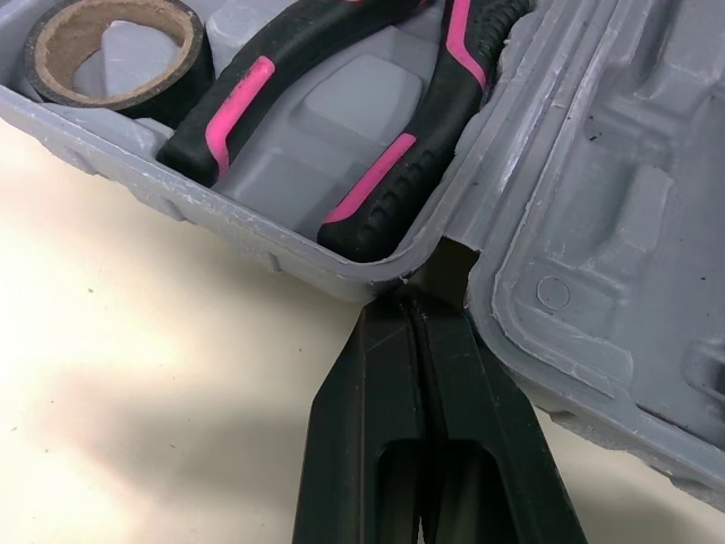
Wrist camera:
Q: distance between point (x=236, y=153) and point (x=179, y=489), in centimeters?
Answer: approximately 7.0 cm
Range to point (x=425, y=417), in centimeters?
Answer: approximately 6.1 cm
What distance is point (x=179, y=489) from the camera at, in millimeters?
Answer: approximately 82 mm
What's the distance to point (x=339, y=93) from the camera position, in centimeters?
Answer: approximately 11.4 cm
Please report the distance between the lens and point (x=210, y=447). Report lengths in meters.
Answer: approximately 0.085 m
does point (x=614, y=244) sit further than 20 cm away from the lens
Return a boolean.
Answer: false
